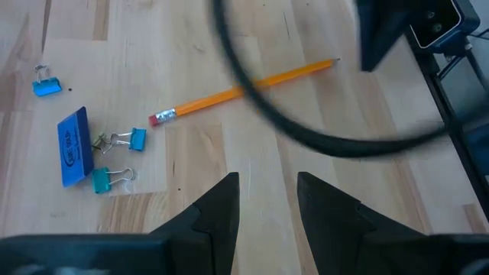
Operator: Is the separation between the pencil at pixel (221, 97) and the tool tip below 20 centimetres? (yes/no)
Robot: yes
